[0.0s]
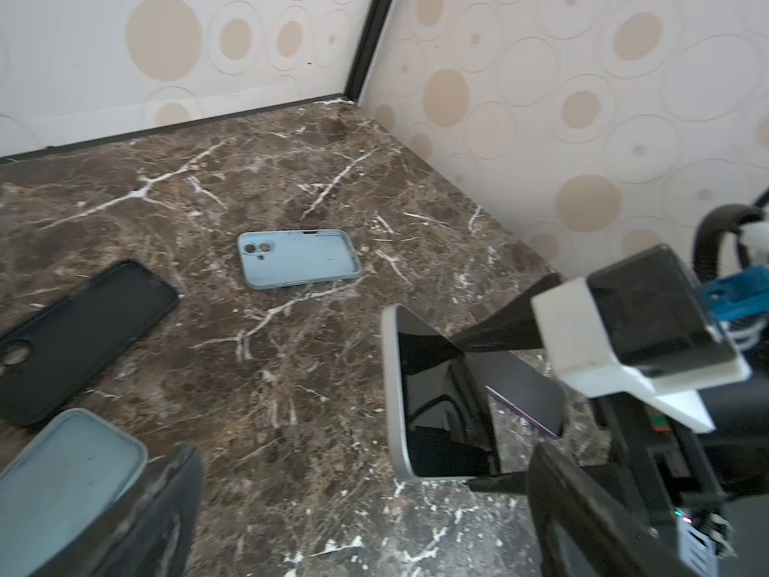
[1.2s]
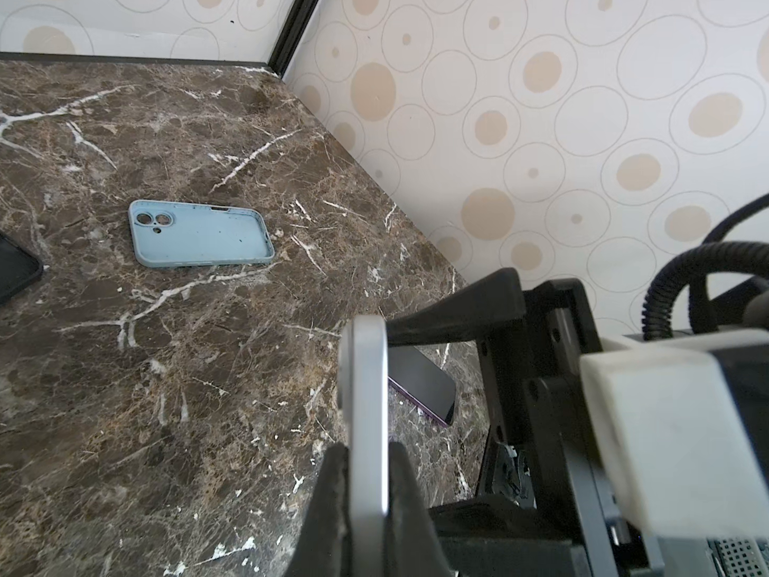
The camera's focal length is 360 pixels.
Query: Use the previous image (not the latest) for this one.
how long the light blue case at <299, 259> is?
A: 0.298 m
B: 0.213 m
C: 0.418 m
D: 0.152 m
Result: D: 0.152 m
